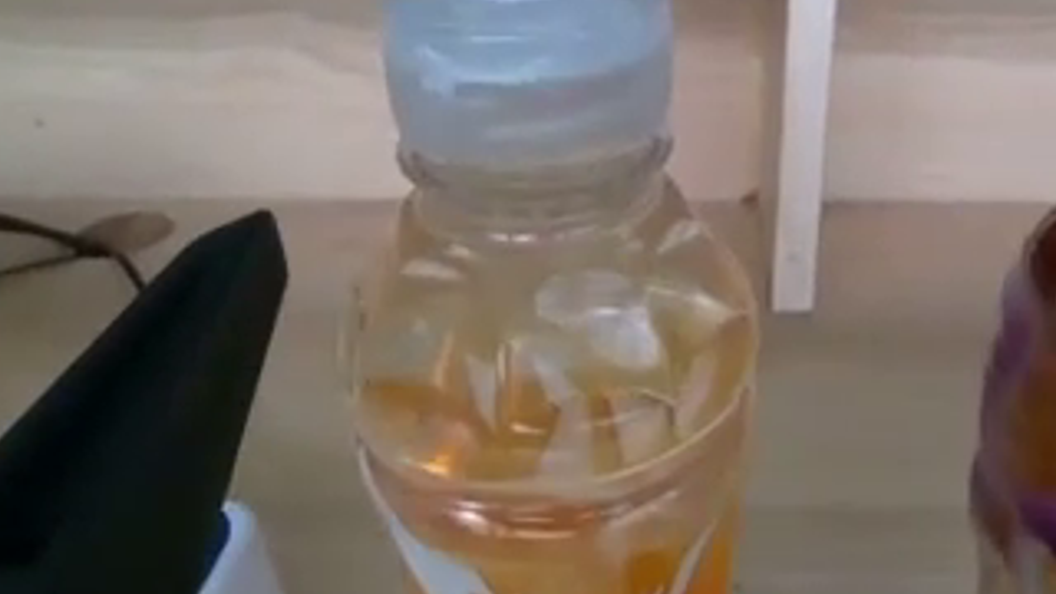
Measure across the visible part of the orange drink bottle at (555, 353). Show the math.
Physical size: about 5.9 cm
Edge pixels: (351, 353), (757, 353)
Size in the image = 757 - 351 = 406 px
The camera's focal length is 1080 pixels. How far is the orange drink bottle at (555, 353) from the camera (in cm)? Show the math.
Distance from the camera = focal length * physical size / size in the image = 1080 * 5.9 / 406 = 15.7 cm
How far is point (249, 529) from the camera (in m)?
0.278
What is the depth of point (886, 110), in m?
0.513
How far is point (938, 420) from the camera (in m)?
0.406
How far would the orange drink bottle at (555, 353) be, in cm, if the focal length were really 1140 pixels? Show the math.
Distance from the camera = focal length * physical size / size in the image = 1140 * 5.9 / 406 = 16.6 cm
